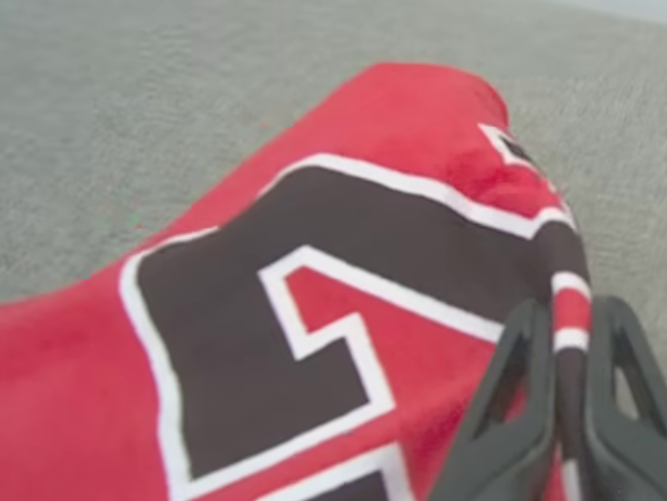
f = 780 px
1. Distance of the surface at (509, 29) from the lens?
It's about 0.297 meters away.
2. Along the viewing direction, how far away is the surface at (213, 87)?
Depth: 0.286 meters.
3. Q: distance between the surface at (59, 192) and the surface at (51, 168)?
Around 0.013 meters, point to point.
